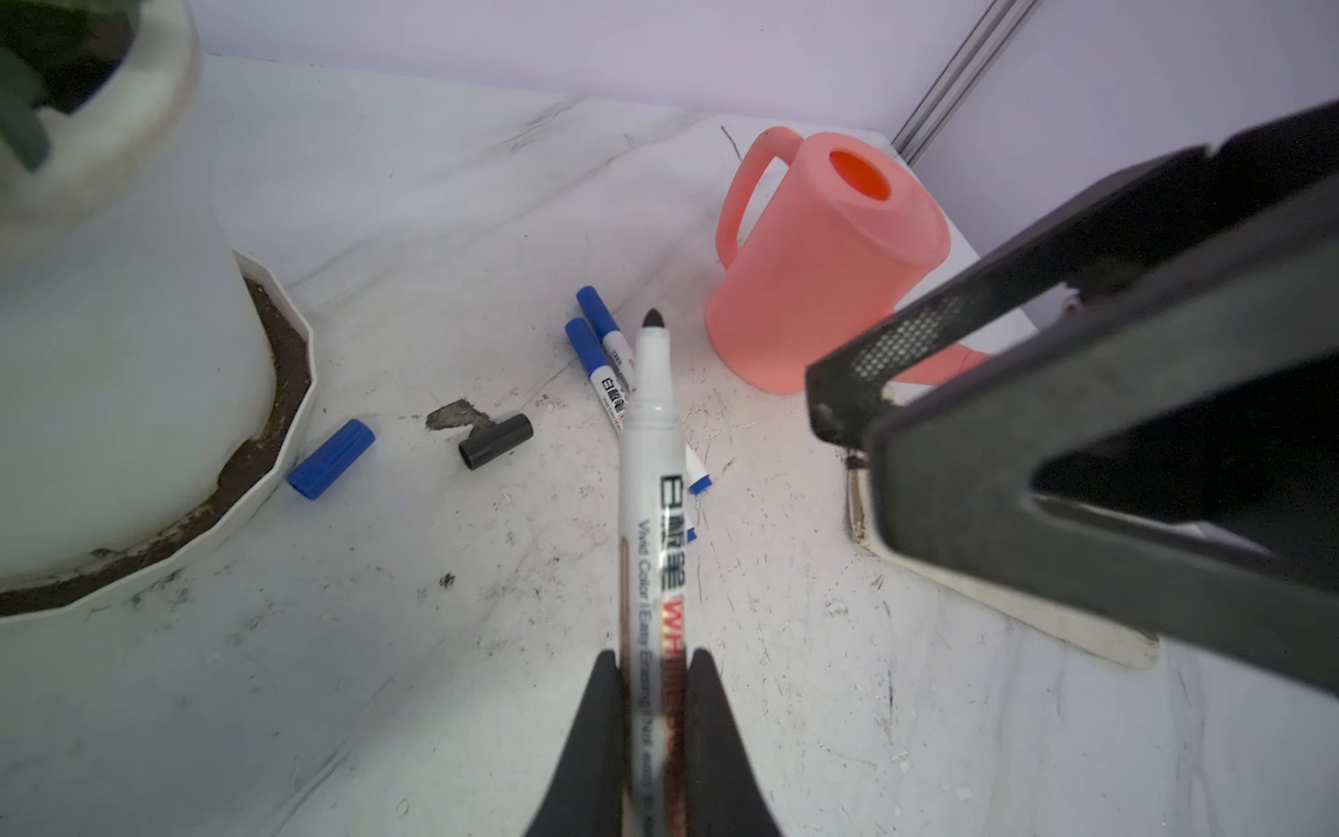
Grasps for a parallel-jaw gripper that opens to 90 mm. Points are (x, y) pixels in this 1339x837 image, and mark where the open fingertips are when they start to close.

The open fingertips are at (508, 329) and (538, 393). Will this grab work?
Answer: No

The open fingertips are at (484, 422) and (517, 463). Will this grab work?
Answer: Yes

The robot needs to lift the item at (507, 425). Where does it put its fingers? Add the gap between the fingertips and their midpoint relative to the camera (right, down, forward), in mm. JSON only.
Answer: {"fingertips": [[478, 416], [516, 474]], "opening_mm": 35, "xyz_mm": [-80, 15, 236]}

